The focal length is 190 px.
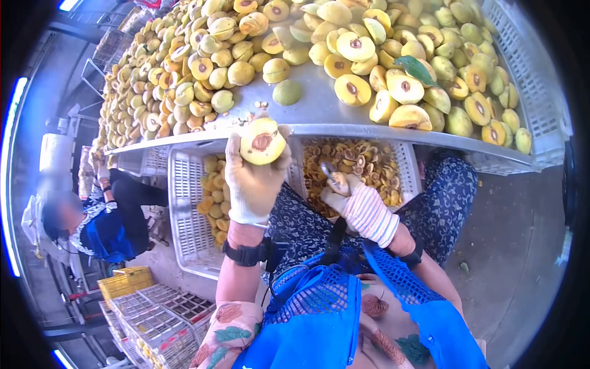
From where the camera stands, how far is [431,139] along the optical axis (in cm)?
24.3

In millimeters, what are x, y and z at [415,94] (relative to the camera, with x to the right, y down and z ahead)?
(204, -143, 230)

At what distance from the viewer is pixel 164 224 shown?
3.688 feet

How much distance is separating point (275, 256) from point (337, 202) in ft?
0.45

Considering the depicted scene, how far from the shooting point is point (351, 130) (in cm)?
29.1

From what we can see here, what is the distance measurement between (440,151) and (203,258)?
39.49 inches

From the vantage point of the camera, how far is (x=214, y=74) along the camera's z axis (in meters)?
0.41

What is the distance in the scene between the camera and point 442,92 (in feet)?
0.73

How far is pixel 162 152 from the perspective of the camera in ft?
3.03

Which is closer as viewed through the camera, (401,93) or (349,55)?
(401,93)

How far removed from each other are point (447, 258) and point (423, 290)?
0.68 metres

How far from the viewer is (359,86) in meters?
0.31

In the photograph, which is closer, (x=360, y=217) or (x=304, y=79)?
(x=360, y=217)

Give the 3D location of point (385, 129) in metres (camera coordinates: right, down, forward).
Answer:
(0.158, -0.087, 0.271)

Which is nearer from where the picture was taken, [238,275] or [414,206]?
[238,275]

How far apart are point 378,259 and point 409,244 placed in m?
0.06

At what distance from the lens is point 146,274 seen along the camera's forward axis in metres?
1.09

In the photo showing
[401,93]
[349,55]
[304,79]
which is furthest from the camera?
[304,79]

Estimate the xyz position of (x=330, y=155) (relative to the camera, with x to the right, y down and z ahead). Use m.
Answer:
(0.142, -0.094, 0.635)

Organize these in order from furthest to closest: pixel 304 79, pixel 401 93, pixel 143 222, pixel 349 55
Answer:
pixel 143 222 > pixel 304 79 > pixel 349 55 > pixel 401 93

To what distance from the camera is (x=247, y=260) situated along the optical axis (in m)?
0.27

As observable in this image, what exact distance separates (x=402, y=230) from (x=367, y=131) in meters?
0.17

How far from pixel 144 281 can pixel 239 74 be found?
5.407ft
